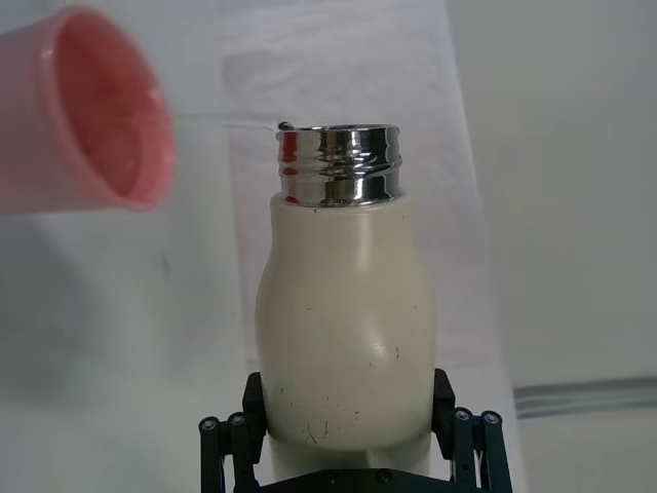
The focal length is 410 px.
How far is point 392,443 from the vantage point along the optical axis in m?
0.139

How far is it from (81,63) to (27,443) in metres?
0.157

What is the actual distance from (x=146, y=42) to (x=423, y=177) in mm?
347

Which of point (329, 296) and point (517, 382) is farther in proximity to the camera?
point (517, 382)

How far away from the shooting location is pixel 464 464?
134mm

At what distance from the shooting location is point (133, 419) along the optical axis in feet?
0.782

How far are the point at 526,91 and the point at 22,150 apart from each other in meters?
0.786

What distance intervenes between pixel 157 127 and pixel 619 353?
0.775 m

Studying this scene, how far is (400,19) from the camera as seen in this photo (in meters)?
0.555

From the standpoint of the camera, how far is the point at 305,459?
0.461 ft

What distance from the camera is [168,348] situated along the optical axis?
282mm

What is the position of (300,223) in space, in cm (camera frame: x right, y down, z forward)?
(-1.0, -0.9, 12.2)

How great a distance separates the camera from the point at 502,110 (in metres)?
0.724

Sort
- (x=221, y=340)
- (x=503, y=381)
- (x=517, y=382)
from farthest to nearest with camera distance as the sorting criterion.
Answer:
(x=517, y=382) → (x=503, y=381) → (x=221, y=340)

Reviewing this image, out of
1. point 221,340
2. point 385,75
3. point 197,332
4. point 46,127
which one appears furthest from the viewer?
point 385,75

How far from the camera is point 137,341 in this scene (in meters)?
0.250

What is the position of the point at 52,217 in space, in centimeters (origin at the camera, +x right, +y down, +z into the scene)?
(-13.7, -1.7, 19.5)

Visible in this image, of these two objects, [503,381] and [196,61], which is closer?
[196,61]

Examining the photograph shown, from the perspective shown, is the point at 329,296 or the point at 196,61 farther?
the point at 196,61

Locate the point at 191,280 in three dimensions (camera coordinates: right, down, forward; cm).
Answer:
(-11.6, 2.3, 32.6)

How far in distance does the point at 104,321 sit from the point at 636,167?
32.16 inches

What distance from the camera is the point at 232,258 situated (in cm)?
41.7

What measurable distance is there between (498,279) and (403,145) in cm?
31.9
